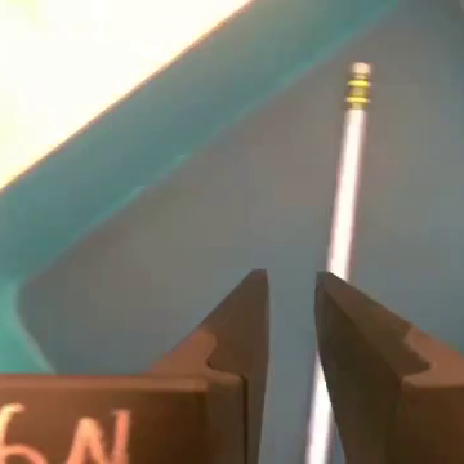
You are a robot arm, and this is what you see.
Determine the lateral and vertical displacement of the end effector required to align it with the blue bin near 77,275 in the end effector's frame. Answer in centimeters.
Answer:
Left 8.8 centimeters; down 2.7 centimeters.
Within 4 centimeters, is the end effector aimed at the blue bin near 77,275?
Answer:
No.
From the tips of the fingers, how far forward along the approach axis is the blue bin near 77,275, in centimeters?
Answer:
Roughly 6.9 centimeters.
